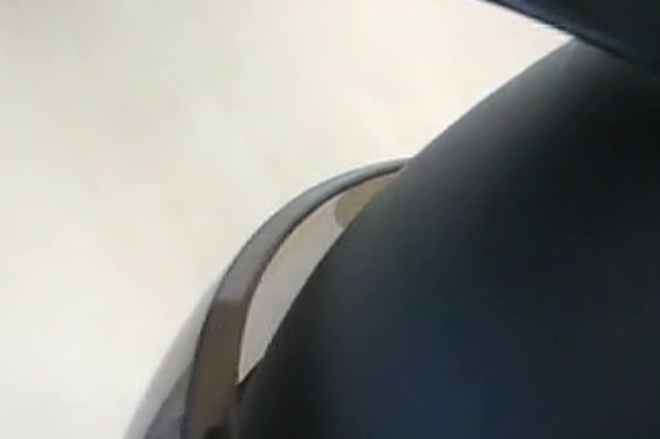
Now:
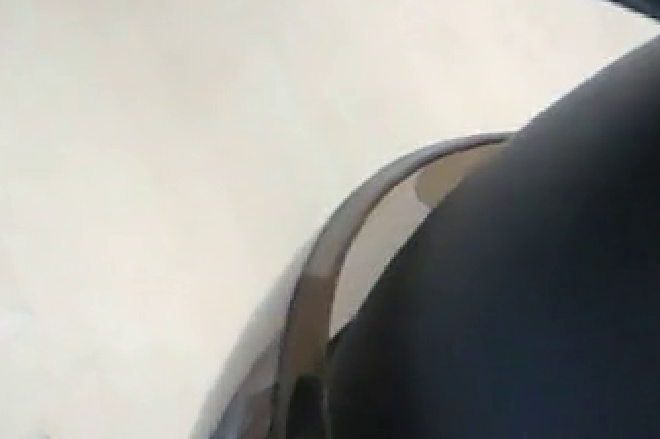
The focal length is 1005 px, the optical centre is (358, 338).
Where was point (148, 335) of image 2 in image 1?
[97, 380]
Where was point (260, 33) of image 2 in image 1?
[205, 79]
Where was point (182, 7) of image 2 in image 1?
[127, 56]
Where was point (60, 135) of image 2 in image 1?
[6, 185]
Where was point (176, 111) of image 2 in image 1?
[123, 157]
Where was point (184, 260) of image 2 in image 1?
[133, 303]
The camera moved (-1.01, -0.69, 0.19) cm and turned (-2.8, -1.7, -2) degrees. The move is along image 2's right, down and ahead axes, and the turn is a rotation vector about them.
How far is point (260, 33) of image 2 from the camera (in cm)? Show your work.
Same point in image 1: (205, 79)
Lens distortion: small
With the camera's turn undone = (205, 79) rotated by (2.8, 1.7, 2) degrees = (244, 22)
Parallax in x = 244 - 260 = -16 px
Pixels from centre = 244 - 358 = -114 px
Depth = (focal length * move right - pixels from centre * move ahead) / parallax = (1005 * (-1.01) - (-114) * 0.19) / (-16) = (-1015.05 - (-21.66)) / (-16) = -993.39 / (-16) = 62.1 cm
